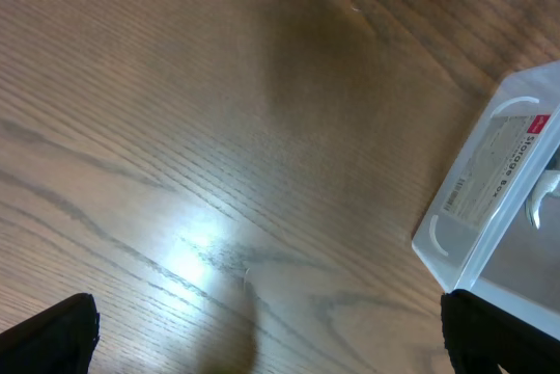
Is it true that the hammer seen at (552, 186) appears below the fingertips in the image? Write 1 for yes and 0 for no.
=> 0
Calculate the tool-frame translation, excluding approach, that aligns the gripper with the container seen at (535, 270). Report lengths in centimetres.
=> right by 23.0 cm, then down by 12.7 cm
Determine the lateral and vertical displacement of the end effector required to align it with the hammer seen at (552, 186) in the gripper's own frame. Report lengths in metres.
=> right by 0.219 m, then down by 0.045 m
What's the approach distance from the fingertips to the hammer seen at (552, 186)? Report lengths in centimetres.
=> 17.2 cm
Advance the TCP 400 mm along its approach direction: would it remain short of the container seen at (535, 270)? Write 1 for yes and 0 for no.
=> 0
